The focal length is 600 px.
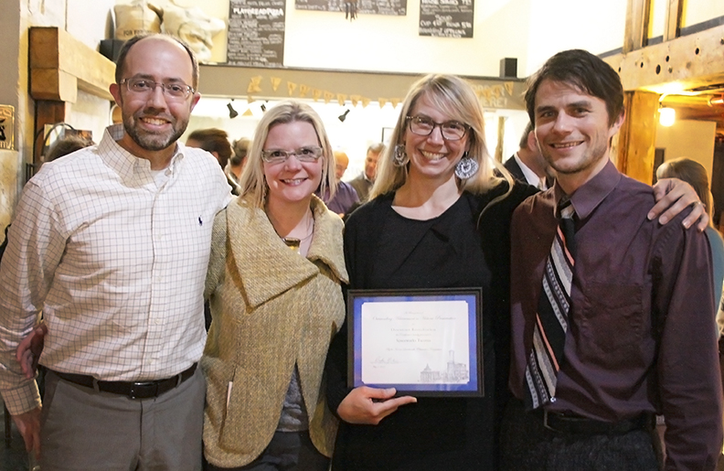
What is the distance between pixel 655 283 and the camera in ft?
5.09

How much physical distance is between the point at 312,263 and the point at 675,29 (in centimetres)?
511

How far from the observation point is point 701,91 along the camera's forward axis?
6.21m

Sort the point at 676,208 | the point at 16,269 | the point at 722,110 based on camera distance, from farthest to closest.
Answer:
the point at 722,110 > the point at 16,269 > the point at 676,208

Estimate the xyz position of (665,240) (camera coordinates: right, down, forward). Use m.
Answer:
(0.77, 0.01, 1.52)

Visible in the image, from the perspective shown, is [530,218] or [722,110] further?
[722,110]

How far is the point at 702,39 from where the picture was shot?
502cm

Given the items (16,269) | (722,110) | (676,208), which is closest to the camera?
(676,208)

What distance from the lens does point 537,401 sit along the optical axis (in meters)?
1.64

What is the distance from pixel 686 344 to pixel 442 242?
0.74 meters

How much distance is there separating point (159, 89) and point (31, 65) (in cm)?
301

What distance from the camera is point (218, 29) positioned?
758 cm

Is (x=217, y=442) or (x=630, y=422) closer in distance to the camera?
(x=630, y=422)

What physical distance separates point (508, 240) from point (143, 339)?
3.87 feet

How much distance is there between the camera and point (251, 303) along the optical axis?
1817 millimetres

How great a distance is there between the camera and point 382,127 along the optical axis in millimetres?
8016

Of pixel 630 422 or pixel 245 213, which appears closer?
pixel 630 422

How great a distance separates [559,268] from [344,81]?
249 inches

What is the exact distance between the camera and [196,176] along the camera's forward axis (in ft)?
6.57

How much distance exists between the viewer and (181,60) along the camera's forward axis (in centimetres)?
192

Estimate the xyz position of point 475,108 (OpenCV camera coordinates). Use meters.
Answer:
(0.37, -0.41, 1.95)

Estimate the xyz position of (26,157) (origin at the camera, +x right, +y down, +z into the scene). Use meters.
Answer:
(-2.41, -0.56, 4.28)

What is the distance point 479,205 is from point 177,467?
49.7 inches
